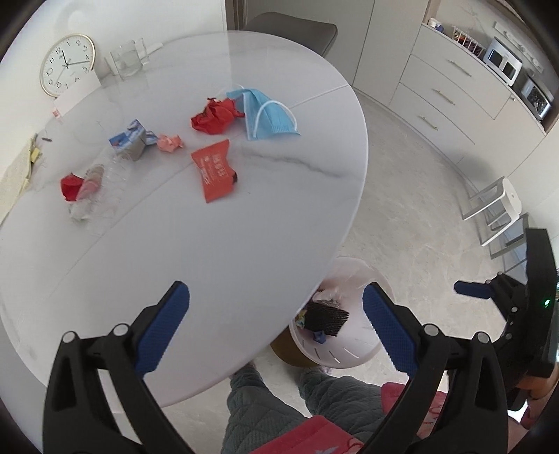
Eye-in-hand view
> In this picture, how far from the camera is the pink scrap at pixel (169, 142)?
[1] 28.1 cm
[2] 3.4 cm
[3] 13.8 cm
[4] 6.8 cm
[1]
> Give the 3D distance separating the red crumpled wrapper at pixel (215, 117) and the small blue-grey carton at pixel (131, 141).
[1] 7.4 cm
[2] 14.0 cm
[2]
> What's the distance between the white table at pixel (210, 251) and the blue face mask at pixel (269, 117)?
[1] 38.2 cm
[2] 20.8 cm
[3] 11.3 cm
[2]
